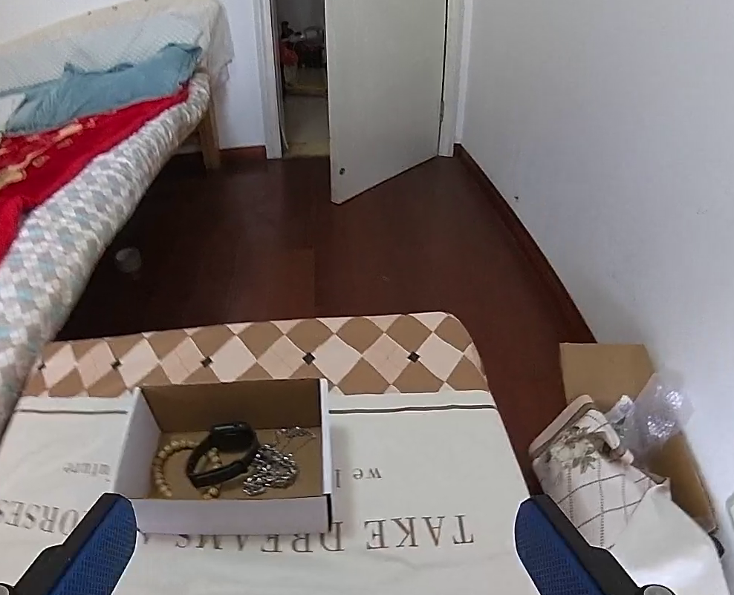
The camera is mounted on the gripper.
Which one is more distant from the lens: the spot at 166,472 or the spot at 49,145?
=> The spot at 49,145
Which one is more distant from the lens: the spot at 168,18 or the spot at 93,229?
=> The spot at 168,18
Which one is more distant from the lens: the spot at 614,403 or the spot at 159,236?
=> The spot at 159,236
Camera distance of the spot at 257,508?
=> Approximately 12.4 inches
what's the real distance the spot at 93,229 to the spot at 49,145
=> Approximately 30.5 inches
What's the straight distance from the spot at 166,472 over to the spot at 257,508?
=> Approximately 5.3 inches
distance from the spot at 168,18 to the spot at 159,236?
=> Approximately 40.3 inches
